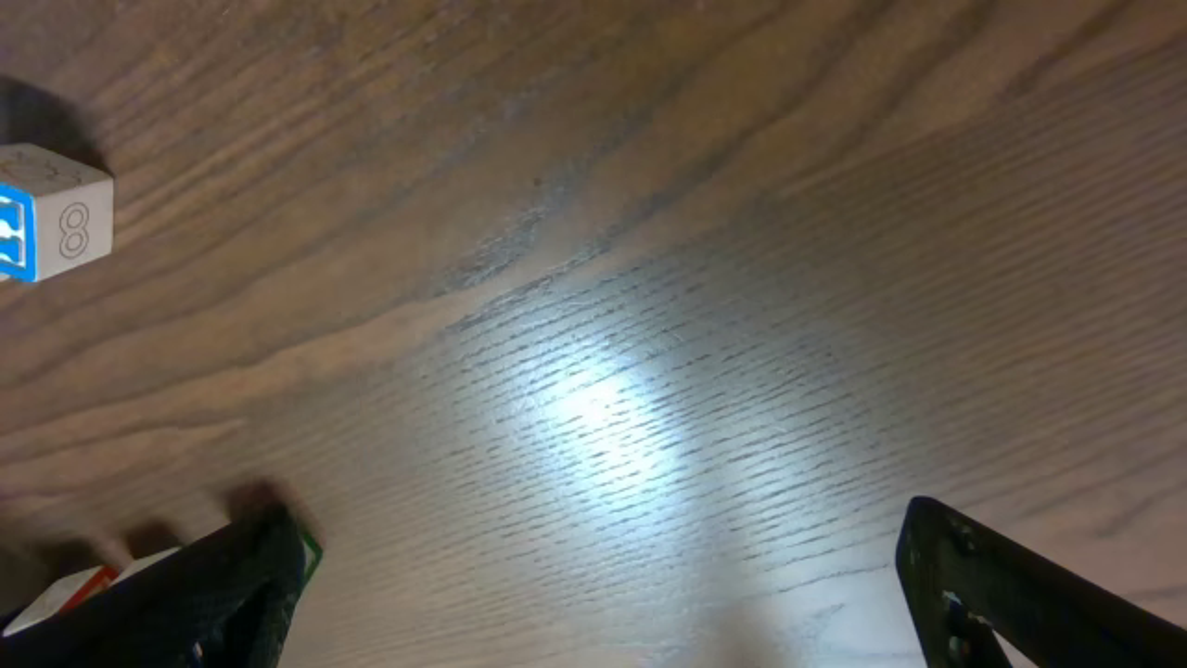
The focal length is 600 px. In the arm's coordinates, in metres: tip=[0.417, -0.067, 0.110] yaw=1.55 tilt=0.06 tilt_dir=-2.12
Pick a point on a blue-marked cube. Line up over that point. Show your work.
Blue-marked cube: at (56, 192)
Going straight down, the gripper lands at: (607, 297)
Gap right in the image ≈ -0.166 m
Gap up in the image ≈ 0.037 m
Image right, in the arm's axes = (cos(yaw), sin(yaw)) = (cos(1.55), sin(1.55)) = (0.021, 1.000)
Image up, in the arm's axes = (-sin(yaw), cos(yaw)) = (-1.000, 0.021)
Move = gap right * image right + gap up * image up = -0.166 * (0.021, 1.000) + 0.037 * (-1.000, 0.021) = (-0.040, -0.165) m
Goal = tip + move = (0.417, -0.067) + (-0.040, -0.165) = (0.377, -0.232) m
Distance to move = sqrt((-0.040)^2 + (-0.165)^2) = 0.170 m
Lined up already (within 0.02 m)? 0.170 >= 0.02, so no
